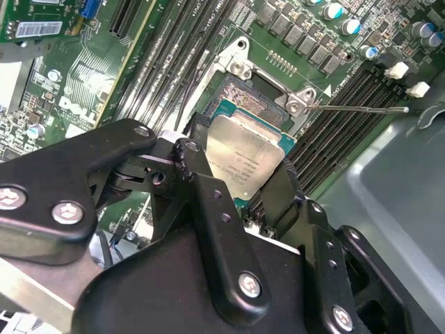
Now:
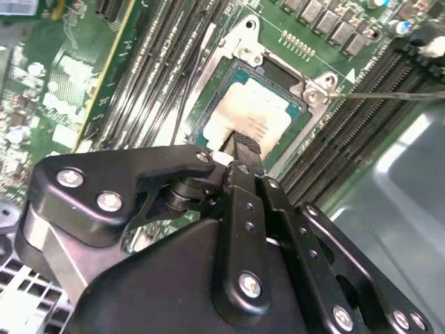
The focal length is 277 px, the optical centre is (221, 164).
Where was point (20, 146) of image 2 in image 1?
[35, 141]
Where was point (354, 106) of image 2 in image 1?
[330, 116]
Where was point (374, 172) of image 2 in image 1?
[348, 175]
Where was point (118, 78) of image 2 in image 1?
[126, 86]
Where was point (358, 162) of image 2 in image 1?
[333, 166]
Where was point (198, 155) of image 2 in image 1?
moved
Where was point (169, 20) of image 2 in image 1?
[171, 38]
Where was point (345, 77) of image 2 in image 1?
[323, 91]
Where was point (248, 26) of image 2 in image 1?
[240, 45]
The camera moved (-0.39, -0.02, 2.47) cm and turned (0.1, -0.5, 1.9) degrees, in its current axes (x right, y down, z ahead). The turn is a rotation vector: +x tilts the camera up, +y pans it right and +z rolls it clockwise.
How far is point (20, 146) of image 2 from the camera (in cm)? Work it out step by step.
Same point in image 1: (35, 141)
Lens distortion: small
Corrected for the turn = (35, 141) rotated by (-0.1, 0.5, -1.9) degrees = (38, 148)
Shift in x = 38 - 20 = 18 px
Pixels from centre = 38 - 221 = -183 px
Depth = (focal length * move right - pixels from centre * move ahead) / shift = (277 * (-0.39) - (-183) * 2.47) / 18 = (-108.03 - (-452.01)) / 18 = 343.98 / 18 = 19.1 cm
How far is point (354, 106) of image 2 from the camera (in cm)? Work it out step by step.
Same point in image 1: (330, 116)
Lens distortion: small
Corrected for the turn = (330, 116) rotated by (-0.1, 0.5, -1.9) degrees = (331, 113)
Shift in x = 331 - 354 = -23 px
Pixels from centre = 331 - 221 = 110 px
Depth = (focal length * move right - pixels from centre * move ahead) / shift = (277 * (-0.39) - 110 * 2.47) / (-23) = (-108.03 - 271.7) / (-23) = -379.73 / (-23) = 16.5 cm
